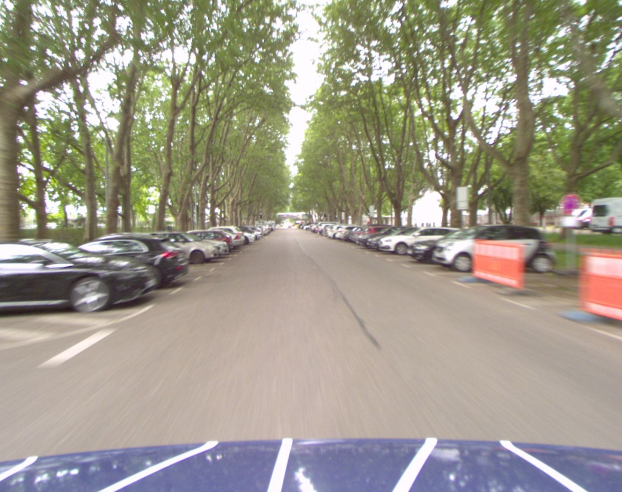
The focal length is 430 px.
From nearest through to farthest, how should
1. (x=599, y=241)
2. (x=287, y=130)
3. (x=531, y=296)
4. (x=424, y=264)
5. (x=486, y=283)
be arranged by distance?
(x=531, y=296) → (x=486, y=283) → (x=424, y=264) → (x=599, y=241) → (x=287, y=130)

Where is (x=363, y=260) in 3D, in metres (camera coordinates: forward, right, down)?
(18.94, 2.25, 0.60)

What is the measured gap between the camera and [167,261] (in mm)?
10705

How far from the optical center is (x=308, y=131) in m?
70.3

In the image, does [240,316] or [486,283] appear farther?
[486,283]

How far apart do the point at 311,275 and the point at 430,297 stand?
4.78 m

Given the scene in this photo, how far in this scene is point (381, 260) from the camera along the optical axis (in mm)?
18989

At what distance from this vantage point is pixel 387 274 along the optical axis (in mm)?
13879

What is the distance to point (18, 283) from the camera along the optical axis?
25.3 feet

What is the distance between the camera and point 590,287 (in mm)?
6714

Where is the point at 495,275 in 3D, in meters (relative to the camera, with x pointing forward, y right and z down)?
(10.34, 4.33, 0.68)

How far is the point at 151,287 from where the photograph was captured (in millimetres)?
8968

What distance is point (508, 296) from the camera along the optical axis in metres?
9.31

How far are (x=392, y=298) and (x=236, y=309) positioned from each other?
11.1 feet

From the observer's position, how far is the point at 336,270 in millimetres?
14826

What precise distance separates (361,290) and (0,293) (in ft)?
24.9

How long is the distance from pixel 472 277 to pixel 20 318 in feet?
38.8

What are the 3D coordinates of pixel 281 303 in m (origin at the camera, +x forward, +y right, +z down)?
(8.79, -0.62, 1.18)

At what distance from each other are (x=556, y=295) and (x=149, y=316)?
8988mm

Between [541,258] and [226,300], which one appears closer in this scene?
[226,300]

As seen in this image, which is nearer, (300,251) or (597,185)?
(300,251)

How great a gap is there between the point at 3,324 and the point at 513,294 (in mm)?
10771

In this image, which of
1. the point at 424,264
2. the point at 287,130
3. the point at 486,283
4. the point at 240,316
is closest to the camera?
the point at 240,316
